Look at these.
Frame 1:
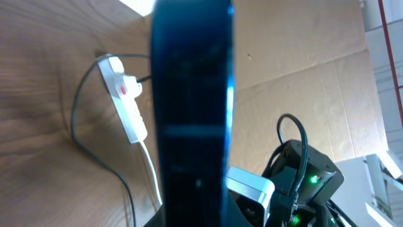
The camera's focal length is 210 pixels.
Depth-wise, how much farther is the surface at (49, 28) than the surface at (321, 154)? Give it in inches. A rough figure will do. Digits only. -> 4
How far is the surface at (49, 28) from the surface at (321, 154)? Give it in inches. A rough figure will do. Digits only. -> 18
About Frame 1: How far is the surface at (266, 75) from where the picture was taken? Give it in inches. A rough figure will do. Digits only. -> 33
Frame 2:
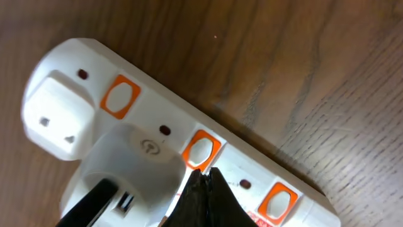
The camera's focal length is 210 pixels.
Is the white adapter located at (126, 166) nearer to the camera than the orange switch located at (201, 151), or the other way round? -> white adapter
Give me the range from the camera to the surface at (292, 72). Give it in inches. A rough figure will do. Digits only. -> 5
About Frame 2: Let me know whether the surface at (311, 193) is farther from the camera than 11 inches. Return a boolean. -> false
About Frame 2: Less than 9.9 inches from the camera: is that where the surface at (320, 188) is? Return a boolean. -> true
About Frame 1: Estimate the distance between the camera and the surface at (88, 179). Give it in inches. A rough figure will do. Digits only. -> 13
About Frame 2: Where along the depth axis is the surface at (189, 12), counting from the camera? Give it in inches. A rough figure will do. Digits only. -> 5
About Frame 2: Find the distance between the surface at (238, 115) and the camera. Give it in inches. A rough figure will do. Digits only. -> 5
